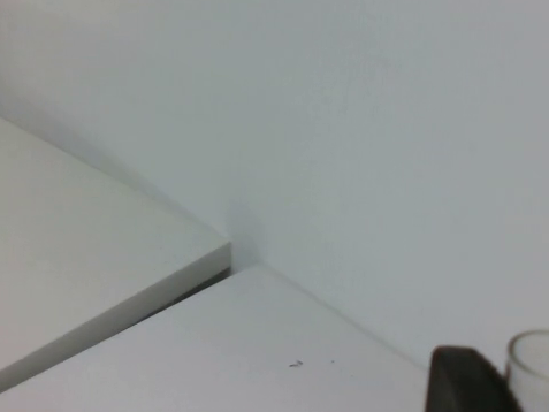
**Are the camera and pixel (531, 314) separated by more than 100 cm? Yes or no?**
no

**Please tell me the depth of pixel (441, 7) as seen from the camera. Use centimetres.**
Close to 42.4 cm.

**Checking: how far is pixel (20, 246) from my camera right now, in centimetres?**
65.4 cm or so.

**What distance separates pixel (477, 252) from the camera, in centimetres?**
It's 48.7 cm away.

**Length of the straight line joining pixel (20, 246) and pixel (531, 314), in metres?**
~0.451 m

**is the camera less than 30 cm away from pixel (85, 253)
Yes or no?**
no

